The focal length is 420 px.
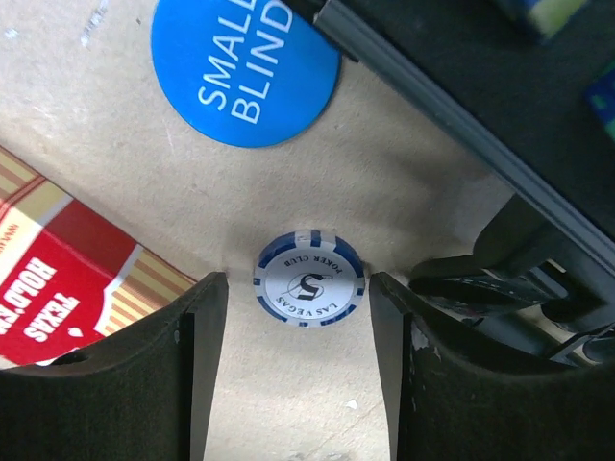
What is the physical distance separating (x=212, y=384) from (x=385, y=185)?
8.2 cm

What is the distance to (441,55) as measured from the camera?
0.217 feet

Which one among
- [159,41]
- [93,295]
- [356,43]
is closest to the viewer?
[356,43]

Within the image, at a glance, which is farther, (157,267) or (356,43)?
(157,267)

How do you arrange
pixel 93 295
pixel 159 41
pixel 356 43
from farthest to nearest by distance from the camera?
1. pixel 93 295
2. pixel 159 41
3. pixel 356 43

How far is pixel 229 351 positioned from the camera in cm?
17.6

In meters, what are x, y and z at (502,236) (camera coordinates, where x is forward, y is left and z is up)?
(0.096, -0.045, -0.001)

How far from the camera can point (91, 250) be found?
5.16 inches

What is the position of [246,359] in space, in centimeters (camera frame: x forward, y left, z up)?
(17.9, 2.7, -5.6)

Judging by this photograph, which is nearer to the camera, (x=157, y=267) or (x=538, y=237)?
(x=538, y=237)

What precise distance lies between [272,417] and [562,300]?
0.146m

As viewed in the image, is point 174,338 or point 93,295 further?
point 93,295

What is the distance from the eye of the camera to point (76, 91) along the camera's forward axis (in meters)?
0.121

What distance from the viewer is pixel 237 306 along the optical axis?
0.163 metres

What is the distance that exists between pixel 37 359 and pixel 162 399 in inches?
4.07

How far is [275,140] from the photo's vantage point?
0.123 m

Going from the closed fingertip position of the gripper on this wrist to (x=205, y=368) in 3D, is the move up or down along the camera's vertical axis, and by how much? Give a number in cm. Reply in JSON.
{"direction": "down", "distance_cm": 2.0}

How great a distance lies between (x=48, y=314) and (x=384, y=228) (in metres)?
0.118

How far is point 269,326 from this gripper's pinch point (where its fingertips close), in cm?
3.1

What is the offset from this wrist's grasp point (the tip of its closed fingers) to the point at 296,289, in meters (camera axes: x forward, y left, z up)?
(0.002, 0.001, -0.004)

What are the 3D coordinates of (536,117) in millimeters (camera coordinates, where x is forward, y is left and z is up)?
(70, -38, 19)

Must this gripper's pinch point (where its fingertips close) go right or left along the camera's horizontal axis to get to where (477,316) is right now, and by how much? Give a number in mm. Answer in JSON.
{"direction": "right", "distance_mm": 56}

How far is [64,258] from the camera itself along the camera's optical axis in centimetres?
12.7

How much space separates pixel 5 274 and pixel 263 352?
0.098 m

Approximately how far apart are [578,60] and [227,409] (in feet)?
0.628

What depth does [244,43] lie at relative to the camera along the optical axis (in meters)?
0.109

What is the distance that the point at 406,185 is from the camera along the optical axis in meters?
0.136
